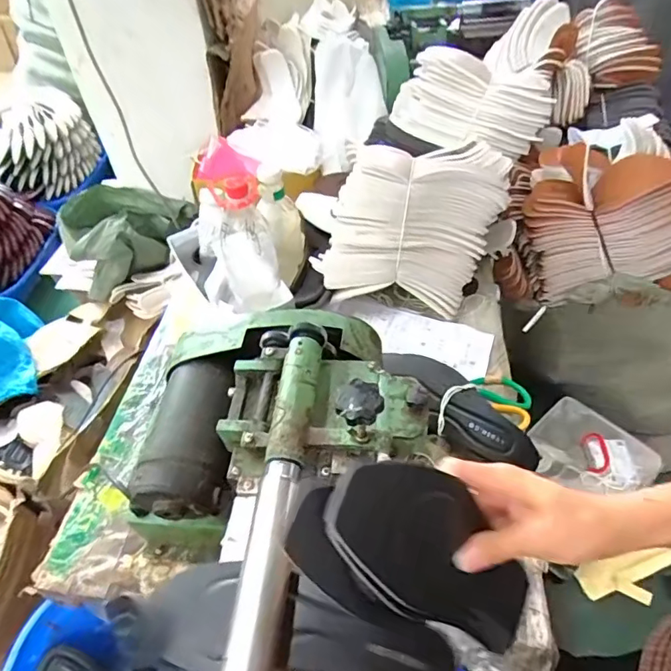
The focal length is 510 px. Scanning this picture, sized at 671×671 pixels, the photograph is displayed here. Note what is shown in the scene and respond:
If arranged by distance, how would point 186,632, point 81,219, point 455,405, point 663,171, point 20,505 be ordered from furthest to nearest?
point 81,219
point 20,505
point 663,171
point 455,405
point 186,632

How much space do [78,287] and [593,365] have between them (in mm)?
1394

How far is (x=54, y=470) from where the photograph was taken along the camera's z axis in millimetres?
925

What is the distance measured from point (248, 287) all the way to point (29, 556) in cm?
65.6

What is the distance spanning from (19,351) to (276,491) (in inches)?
44.19

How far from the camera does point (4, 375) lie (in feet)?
3.95

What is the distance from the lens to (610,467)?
3.375 feet

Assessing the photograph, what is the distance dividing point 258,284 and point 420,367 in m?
0.29

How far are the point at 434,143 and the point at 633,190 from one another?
0.34 metres

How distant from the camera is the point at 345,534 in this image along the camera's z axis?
0.27m

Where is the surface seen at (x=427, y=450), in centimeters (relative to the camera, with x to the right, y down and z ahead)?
(12.3, 15.4, 67.7)

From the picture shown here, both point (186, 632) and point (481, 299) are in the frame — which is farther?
point (481, 299)

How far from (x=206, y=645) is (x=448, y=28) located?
4.252 ft

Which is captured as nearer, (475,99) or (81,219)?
(475,99)

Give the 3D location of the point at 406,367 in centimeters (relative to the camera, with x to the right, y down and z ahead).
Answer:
(10.0, 4.4, 71.1)

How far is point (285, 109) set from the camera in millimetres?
1199

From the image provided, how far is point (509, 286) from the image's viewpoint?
1.03 meters

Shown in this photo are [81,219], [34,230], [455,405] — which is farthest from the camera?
[34,230]

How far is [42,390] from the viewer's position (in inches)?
50.02

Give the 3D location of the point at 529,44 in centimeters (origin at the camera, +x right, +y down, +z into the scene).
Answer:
(37.6, -56.3, 98.2)

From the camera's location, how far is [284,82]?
113.4 centimetres

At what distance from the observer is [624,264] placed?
34.17 inches

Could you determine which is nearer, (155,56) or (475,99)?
(475,99)
